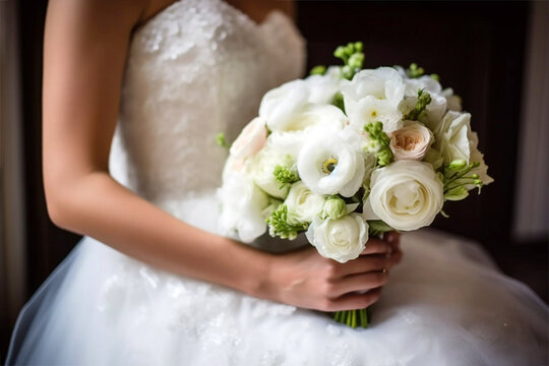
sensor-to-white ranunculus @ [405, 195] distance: 64.9 centimetres
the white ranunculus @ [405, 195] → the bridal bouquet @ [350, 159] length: 5.9 centimetres
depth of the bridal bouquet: 65.0 centimetres
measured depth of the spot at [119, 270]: 81.4 centimetres
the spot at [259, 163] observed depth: 72.4 centimetres
